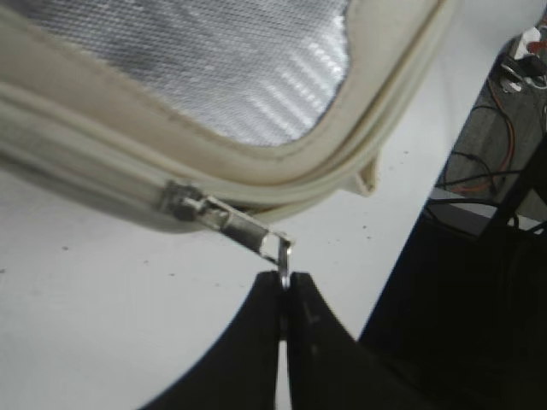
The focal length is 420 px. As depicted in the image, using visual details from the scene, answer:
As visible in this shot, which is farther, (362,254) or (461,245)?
(461,245)

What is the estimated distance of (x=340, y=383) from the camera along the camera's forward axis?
68mm

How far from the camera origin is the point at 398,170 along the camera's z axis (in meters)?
0.33

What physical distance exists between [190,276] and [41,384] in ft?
0.31

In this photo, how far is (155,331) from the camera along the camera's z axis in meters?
0.25

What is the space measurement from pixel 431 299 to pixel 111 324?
413 mm

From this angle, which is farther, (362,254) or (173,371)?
(362,254)

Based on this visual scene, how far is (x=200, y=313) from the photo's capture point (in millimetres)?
263

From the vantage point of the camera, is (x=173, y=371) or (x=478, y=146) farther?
(x=478, y=146)

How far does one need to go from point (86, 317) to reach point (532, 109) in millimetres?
1652

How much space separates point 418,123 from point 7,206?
28.6cm

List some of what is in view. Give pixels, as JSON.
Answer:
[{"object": "zipper", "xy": [184, 201]}]

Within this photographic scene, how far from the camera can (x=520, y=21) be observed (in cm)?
38.3

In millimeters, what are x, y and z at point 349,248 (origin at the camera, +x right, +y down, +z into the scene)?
(56, 42, 309)

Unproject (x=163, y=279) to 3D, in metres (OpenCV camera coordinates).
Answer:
(-0.066, 0.054, 0.255)

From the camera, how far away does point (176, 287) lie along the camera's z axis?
25.8 cm

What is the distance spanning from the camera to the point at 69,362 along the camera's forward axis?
0.23 metres

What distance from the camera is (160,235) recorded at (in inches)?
9.99
